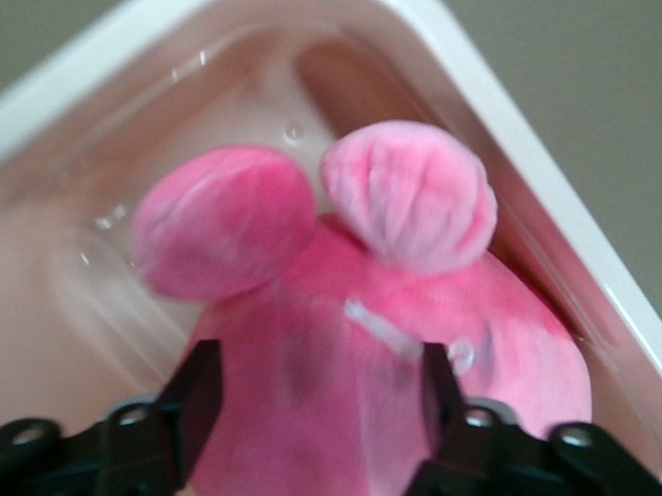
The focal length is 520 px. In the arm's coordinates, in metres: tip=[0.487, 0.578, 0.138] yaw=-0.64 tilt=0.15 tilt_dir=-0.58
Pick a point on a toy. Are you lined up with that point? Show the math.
Toy: pixel (370, 326)
Where the gripper would land: (325, 369)
Offset right in the image: about 0.015 m
Offset up in the image: about 0.011 m
Image right, in the arm's axes = (cos(yaw), sin(yaw)) = (cos(-0.64), sin(-0.64)) = (0.802, -0.597)
Image up, in the arm's axes = (-sin(yaw), cos(yaw)) = (0.597, 0.802)
Move = offset right * image right + offset up * image up = 0.015 * (0.802, -0.597) + 0.011 * (0.597, 0.802) = (0.019, 0.000) m
Target = tip + move = (0.487, 0.578) + (0.019, 0.000) = (0.506, 0.578) m
Distance to move = sqrt(0.019^2 + 0.000^2) = 0.019 m
Lined up (within 0.02 m)? 0.019 < 0.02, so yes
